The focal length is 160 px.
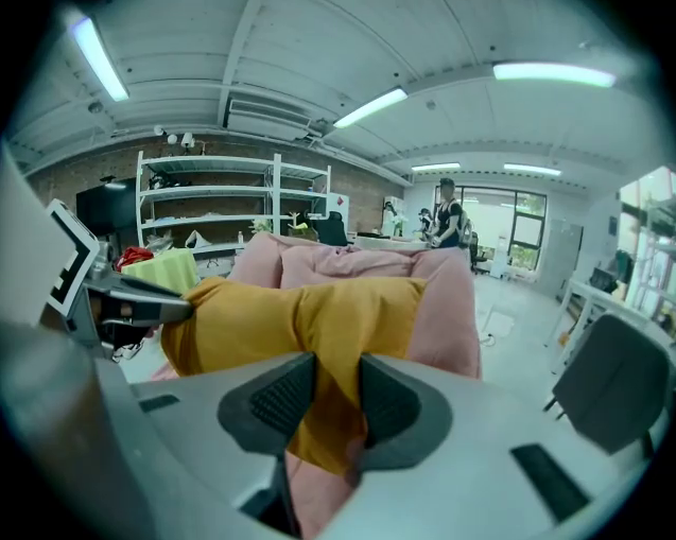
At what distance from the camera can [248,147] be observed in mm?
2167

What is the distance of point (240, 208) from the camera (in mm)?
2390

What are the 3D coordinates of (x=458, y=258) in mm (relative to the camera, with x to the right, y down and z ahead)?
(281, -28, 319)

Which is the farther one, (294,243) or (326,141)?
(326,141)

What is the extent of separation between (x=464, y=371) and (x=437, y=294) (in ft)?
0.51

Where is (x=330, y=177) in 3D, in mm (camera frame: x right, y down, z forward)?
(-170, -2091, 3329)

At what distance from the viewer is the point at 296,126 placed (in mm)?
2061

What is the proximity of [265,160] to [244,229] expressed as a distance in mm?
1208

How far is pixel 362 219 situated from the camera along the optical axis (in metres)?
4.23

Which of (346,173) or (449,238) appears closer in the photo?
(449,238)

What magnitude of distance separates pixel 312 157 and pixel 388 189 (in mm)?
2688

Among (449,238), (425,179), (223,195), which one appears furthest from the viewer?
(425,179)

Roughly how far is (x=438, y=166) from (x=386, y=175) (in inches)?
58.95

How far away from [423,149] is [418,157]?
0.23m

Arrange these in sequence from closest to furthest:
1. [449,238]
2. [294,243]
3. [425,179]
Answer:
[294,243] → [449,238] → [425,179]

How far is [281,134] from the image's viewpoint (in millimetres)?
2211

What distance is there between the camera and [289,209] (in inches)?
115.51

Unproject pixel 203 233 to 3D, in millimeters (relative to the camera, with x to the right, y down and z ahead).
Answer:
(-2188, -593, 2121)

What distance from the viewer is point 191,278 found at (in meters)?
0.97

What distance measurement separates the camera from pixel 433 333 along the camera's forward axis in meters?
0.26

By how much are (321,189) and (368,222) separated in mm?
1933

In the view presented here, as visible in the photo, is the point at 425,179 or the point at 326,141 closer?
the point at 326,141

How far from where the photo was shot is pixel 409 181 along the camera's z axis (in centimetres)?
446.2
